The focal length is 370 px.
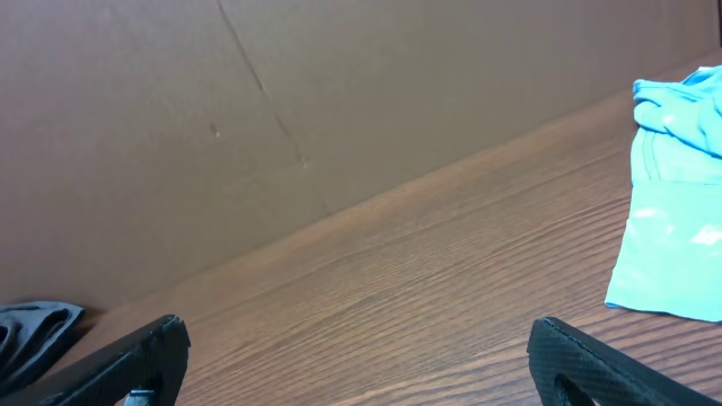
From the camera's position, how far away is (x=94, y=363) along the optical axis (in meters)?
0.066

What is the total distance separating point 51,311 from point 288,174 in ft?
1.579

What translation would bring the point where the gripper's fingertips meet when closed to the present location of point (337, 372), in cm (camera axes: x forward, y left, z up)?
(24.1, 1.8, -12.3)

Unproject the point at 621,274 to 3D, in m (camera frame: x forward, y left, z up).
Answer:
(0.292, -0.212, -0.059)

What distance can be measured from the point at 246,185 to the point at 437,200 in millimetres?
319

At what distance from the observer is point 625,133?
18.22 inches

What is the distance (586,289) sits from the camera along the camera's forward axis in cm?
29.7

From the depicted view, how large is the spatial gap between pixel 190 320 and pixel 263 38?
0.431 m

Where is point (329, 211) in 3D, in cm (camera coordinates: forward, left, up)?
(65.1, 4.9, -1.8)

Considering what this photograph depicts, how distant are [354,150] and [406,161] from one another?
0.293 ft

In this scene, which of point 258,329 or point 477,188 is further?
point 477,188

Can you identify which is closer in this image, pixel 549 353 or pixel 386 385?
pixel 549 353

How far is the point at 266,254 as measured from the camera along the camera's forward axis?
0.630m

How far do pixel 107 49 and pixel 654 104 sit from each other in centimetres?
73.4

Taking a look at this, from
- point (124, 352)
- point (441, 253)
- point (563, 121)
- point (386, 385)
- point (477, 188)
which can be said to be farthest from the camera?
point (563, 121)

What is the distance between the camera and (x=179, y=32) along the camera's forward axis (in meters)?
0.518

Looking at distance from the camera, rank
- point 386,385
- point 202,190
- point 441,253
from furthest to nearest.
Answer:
point 202,190
point 441,253
point 386,385

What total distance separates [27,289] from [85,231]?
0.197m

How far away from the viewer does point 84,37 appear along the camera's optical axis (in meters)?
0.512

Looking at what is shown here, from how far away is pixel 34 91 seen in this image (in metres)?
0.538

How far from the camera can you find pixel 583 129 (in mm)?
517

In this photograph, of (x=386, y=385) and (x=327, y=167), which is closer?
(x=386, y=385)

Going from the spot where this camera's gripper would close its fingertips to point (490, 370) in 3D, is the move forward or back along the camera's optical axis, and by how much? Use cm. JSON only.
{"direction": "forward", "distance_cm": 17.9}

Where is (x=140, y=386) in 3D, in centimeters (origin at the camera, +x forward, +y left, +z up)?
(7.7, 4.6, -3.9)

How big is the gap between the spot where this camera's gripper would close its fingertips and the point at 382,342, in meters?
0.269

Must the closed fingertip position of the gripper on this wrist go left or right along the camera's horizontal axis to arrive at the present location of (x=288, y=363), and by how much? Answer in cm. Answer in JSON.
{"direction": "left", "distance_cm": 7.1}

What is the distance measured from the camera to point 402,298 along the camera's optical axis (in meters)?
0.386
